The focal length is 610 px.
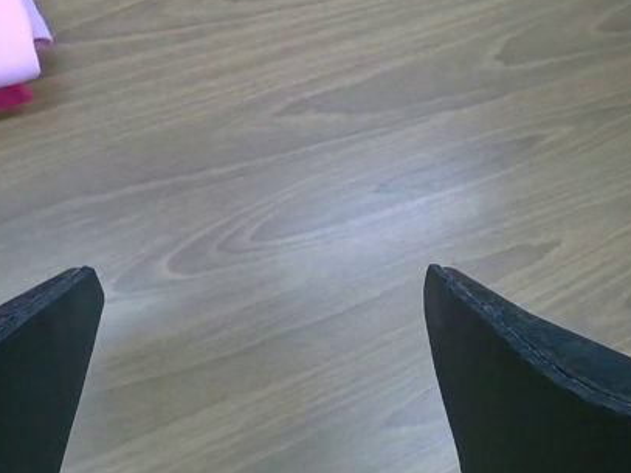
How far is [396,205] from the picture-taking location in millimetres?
433

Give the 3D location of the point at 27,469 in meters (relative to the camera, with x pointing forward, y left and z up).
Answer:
(0.107, 0.052, -0.042)

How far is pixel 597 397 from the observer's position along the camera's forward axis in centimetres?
7.4

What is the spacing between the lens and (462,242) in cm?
44.3

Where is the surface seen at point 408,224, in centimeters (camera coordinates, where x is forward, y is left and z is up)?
(43.3, -6.5, 0.9)

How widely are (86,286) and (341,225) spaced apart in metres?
0.29

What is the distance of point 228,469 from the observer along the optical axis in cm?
37.0

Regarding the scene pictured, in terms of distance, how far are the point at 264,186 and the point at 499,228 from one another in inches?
7.04

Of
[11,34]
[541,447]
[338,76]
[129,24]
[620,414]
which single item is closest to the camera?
[620,414]

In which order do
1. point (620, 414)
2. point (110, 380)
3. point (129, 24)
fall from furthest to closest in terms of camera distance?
point (129, 24), point (110, 380), point (620, 414)

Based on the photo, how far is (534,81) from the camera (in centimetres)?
48.7

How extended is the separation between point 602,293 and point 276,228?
0.840ft

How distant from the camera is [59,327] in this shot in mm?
122

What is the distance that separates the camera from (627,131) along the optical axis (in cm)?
50.5

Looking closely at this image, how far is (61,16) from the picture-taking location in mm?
385

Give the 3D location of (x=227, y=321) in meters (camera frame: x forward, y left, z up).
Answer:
(0.384, 0.056, -0.054)

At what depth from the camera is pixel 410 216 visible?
43.4cm

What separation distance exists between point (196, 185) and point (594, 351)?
326mm

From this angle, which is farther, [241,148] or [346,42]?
[346,42]

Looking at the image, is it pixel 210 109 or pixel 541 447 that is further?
pixel 210 109

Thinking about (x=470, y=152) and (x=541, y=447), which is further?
(x=470, y=152)

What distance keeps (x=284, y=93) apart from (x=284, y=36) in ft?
0.14

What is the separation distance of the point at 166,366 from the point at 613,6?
47.2cm
